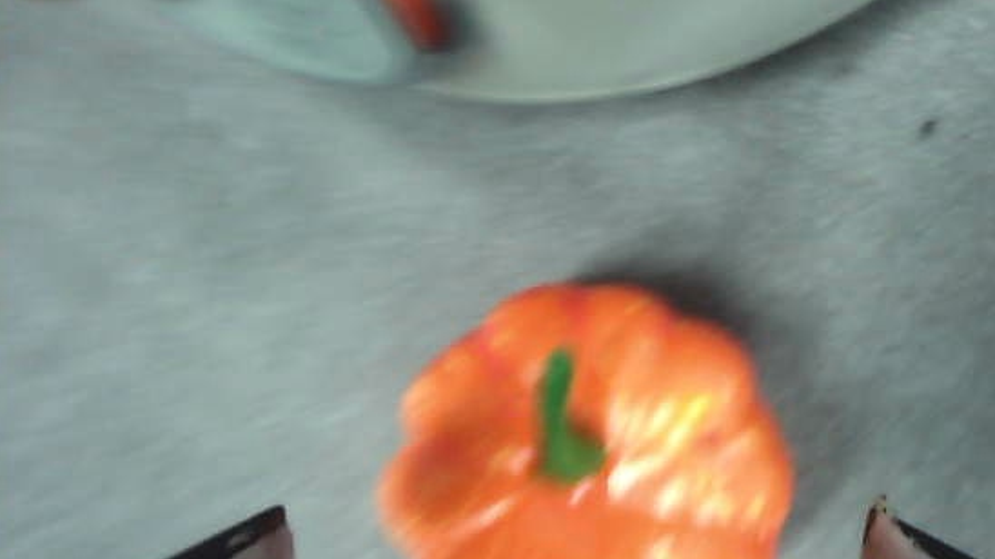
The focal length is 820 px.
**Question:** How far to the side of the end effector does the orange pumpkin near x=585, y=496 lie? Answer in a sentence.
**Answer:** Measured sideways from the fingers, the position of the orange pumpkin near x=585, y=496 is 0.001 m right.

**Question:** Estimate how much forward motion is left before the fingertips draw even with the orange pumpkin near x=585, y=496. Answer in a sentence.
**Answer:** Moving straight along its axis, the tool tip reaches the level of the orange pumpkin near x=585, y=496 after 0.017 m.

